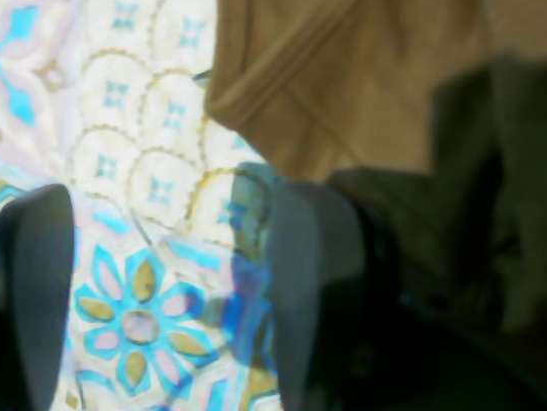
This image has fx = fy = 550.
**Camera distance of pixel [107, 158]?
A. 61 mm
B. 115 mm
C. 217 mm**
C.

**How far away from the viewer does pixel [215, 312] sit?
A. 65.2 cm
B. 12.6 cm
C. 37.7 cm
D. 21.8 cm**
D.

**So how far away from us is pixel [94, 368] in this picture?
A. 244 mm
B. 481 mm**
A.

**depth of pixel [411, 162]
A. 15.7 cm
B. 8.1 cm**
A.

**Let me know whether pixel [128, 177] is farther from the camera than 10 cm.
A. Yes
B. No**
A.

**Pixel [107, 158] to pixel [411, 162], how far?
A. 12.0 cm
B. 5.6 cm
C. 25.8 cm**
A.

